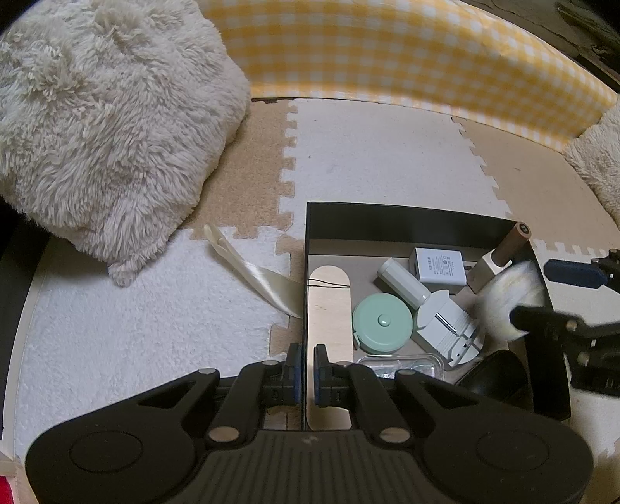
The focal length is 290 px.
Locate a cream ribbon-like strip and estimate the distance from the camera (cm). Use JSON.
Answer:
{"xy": [252, 271], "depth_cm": 22.8}

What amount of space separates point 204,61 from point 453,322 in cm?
34.7

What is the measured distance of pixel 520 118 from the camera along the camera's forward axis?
382 mm

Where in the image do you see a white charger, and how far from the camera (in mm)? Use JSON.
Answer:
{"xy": [440, 268], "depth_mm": 228}

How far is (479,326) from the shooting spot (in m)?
0.20

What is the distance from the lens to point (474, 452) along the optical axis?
4.7 cm

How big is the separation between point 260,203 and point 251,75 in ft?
0.88

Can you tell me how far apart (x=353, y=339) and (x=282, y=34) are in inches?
16.16

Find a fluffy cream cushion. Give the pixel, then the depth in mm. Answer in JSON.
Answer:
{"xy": [105, 128], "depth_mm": 155}

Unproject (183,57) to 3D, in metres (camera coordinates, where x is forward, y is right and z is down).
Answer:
(0.199, -0.124, -0.221)

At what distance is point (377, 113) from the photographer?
0.39 metres

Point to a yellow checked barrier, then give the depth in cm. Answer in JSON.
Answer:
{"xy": [388, 51], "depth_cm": 31.5}

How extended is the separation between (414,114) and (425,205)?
8.66 inches

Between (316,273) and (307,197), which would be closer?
(316,273)

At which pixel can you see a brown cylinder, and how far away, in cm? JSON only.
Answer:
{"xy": [513, 242], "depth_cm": 18.4}

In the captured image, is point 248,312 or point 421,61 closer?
point 248,312

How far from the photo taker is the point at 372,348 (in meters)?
0.21

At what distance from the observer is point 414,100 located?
1.330 feet

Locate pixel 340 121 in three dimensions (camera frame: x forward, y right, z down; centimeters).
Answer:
(37.5, 4.6, -23.5)

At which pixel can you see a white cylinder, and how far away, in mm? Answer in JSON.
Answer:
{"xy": [402, 283], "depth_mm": 220}

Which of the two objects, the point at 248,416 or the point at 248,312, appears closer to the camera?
the point at 248,416

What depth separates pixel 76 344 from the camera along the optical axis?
20.8cm

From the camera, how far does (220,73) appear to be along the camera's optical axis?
0.25 metres
